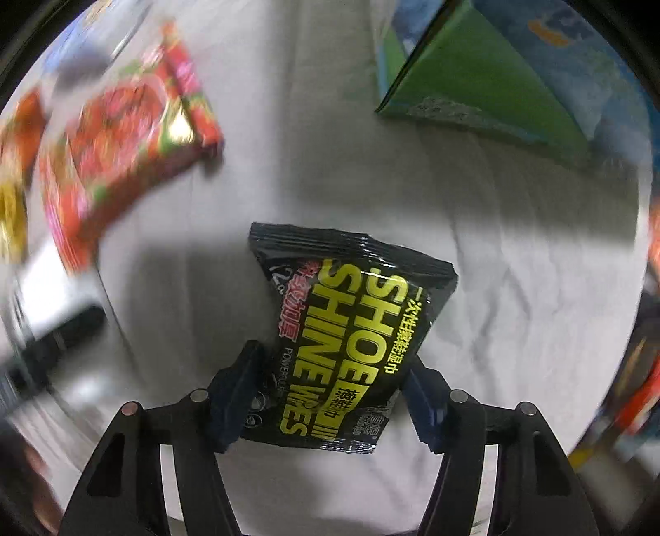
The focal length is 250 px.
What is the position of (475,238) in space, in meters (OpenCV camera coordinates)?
(0.065, -0.018, 0.100)

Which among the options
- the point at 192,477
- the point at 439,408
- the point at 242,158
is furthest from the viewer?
the point at 242,158

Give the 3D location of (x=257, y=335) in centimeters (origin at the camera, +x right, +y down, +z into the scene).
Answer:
(-3.0, 2.3, 10.2)

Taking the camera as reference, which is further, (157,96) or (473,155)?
(473,155)

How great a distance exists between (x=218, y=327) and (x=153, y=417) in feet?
0.16

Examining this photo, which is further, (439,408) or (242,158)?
(242,158)

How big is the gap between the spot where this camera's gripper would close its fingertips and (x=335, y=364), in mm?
43

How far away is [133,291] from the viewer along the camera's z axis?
0.09 m

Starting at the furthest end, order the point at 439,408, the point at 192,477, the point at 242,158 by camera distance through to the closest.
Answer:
the point at 242,158, the point at 439,408, the point at 192,477

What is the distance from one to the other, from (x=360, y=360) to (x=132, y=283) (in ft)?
0.33

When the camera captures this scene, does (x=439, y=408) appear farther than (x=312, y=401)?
No

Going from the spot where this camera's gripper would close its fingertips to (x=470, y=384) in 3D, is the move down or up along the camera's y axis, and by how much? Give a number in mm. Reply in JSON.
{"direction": "down", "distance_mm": 22}

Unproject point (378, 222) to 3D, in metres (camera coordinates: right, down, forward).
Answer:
(0.020, -0.022, 0.098)

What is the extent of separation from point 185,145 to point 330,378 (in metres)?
0.11

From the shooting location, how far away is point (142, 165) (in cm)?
7.5

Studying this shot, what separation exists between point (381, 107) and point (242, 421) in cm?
13.4

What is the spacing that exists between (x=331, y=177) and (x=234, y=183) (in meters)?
0.04

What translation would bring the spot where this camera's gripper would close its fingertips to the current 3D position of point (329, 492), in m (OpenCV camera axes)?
(-0.001, 0.117, 0.007)

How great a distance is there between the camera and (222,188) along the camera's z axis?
91 millimetres

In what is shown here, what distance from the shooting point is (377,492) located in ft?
0.47

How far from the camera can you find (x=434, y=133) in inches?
3.73

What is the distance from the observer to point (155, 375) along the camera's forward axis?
0.324 feet

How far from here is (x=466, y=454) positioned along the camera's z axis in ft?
0.15

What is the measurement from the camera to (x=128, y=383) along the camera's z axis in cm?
10.0

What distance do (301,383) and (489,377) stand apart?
0.11m

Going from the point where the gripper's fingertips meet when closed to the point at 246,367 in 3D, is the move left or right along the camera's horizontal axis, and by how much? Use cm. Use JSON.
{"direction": "left", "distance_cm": 3.1}

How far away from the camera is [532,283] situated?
10.8cm
